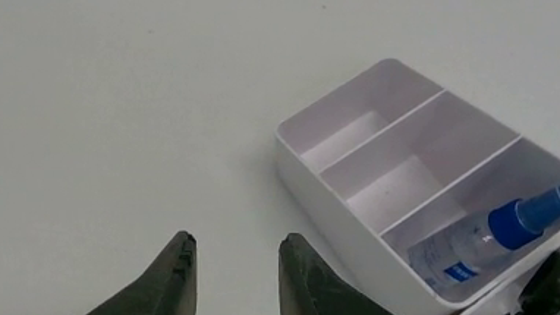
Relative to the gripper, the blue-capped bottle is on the right.
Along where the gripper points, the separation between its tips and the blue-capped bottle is 3 in.
